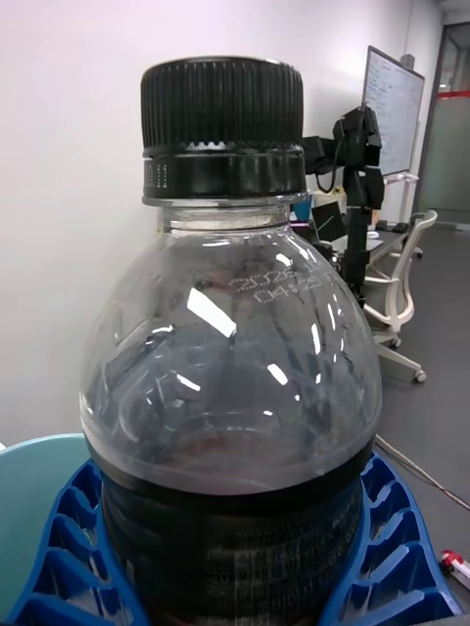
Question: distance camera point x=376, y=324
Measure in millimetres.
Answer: The camera is 1992 mm from point x=376, y=324.

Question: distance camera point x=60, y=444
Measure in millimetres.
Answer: The camera is 305 mm from point x=60, y=444.

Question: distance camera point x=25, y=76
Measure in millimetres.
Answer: The camera is 1222 mm from point x=25, y=76.

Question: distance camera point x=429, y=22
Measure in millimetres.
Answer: The camera is 4381 mm from point x=429, y=22.

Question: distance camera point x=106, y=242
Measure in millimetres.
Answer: The camera is 1613 mm from point x=106, y=242.

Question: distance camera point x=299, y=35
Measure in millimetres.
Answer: The camera is 2380 mm from point x=299, y=35.

